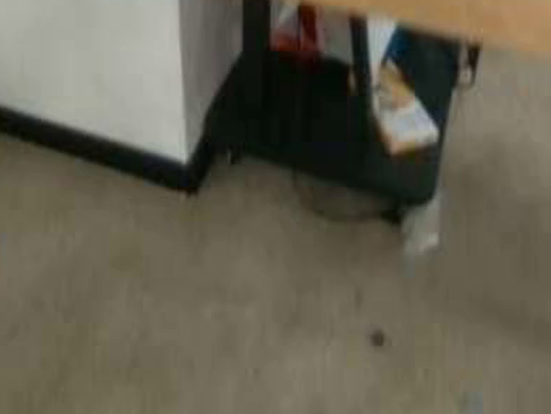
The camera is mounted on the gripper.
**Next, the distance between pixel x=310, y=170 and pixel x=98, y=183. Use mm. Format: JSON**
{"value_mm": 402}

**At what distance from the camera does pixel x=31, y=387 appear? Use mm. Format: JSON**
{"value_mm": 1018}

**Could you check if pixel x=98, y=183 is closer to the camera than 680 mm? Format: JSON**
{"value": false}

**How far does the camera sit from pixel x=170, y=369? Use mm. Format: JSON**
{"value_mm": 1055}

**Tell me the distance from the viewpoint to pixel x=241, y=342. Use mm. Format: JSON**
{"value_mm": 1091}

